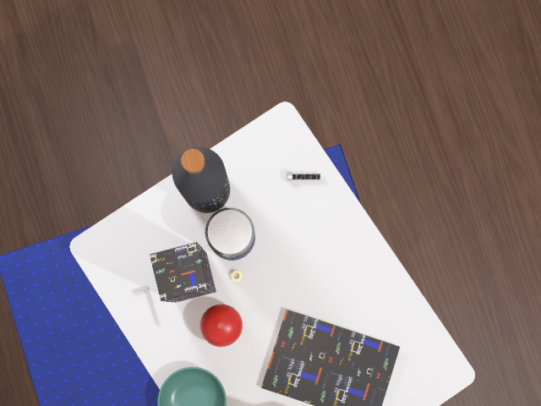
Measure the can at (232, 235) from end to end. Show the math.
Actual size ≈ 7.7 cm
Opposite edges: (212, 215), (249, 251)
Size in pixels = √((249 − 212)² + (251 − 215)²) = 52 px
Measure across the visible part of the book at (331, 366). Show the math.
Actual size ≈ 18.6 cm
Opposite edges: (274, 348), (387, 385)
Size in pixels = √((387 − 274)² + (385 − 348)²) = 119 px
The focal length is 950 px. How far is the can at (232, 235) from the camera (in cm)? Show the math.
Distance = focal length × actual size / size in pixels = 950 × 7.7 / 52 = 140.7 cm
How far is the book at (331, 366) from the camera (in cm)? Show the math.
Distance = focal length × actual size / size in pixels = 950 × 18.6 / 119 = 148.5 cm
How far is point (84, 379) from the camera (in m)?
1.51
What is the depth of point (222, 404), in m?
1.48
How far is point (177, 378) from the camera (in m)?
1.49
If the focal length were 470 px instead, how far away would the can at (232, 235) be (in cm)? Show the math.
Distance = focal length × actual size / size in pixels = 470 × 7.7 / 52 = 69.6 cm
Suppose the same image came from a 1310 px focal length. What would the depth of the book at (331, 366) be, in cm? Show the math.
Distance = focal length × actual size / size in pixels = 1310 × 18.6 / 119 = 204.8 cm
